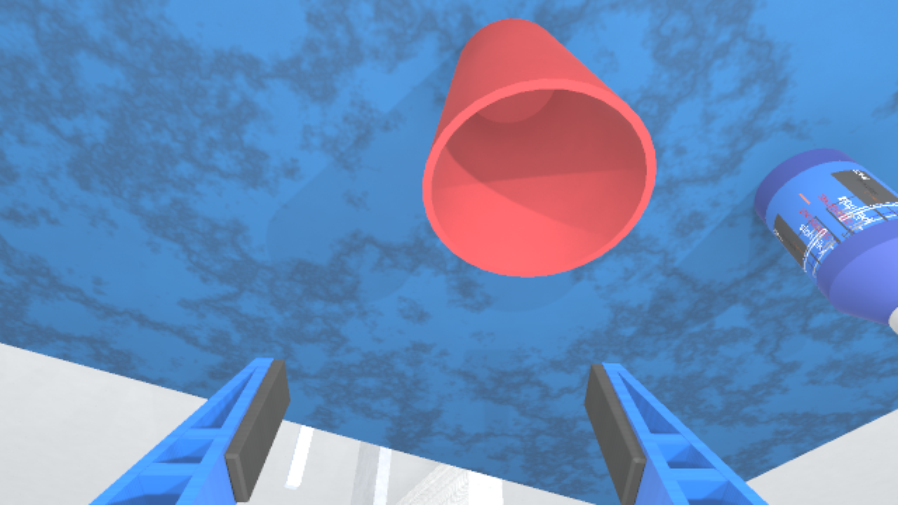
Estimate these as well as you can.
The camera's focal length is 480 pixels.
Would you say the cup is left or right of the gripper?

Right, judging by the image.

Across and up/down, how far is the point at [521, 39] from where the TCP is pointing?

Adjust 3.2 centimeters to the right and 6.2 centimeters up.

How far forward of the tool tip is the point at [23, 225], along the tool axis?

About 22.3 centimeters, forward only.

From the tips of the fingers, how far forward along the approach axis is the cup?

15.9 centimeters along the approach axis.

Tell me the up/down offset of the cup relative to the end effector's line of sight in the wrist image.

0.7 centimeters up.

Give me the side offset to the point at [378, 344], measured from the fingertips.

I'd say 5.4 centimeters to the left.

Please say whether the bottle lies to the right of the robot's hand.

yep

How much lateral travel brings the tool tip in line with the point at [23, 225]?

Estimate: 28.0 centimeters to the left.

